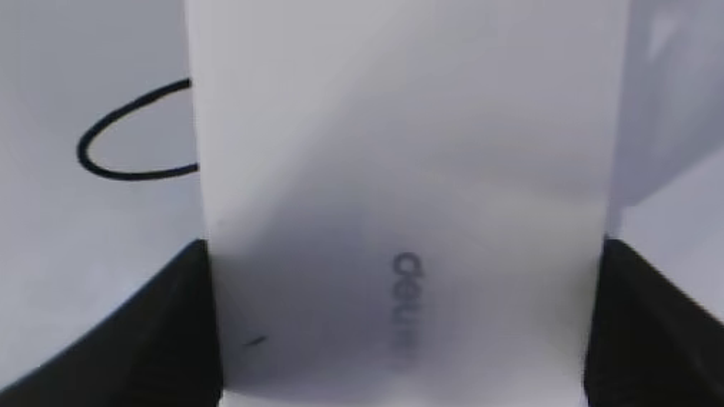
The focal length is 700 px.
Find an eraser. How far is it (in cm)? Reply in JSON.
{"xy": [408, 105], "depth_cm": 10.0}
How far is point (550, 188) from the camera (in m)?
0.105
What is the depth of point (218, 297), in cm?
10.8
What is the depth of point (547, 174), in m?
0.104
